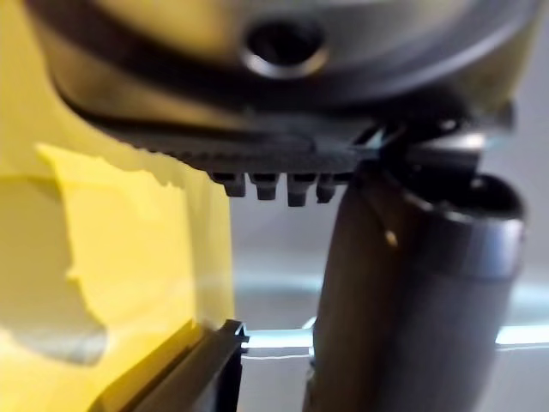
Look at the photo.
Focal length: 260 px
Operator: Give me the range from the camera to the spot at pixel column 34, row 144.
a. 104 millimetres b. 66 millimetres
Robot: a.
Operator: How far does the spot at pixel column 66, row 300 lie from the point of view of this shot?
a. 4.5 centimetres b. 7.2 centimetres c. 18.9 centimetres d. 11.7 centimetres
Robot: d.
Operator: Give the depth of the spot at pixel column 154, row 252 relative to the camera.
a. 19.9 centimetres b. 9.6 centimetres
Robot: a.
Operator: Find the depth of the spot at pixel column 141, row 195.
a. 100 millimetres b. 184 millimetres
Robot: b.
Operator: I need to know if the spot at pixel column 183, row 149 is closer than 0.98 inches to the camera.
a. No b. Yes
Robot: a.
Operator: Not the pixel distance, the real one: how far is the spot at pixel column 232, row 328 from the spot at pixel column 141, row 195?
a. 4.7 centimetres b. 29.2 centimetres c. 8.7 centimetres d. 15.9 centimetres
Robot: d.
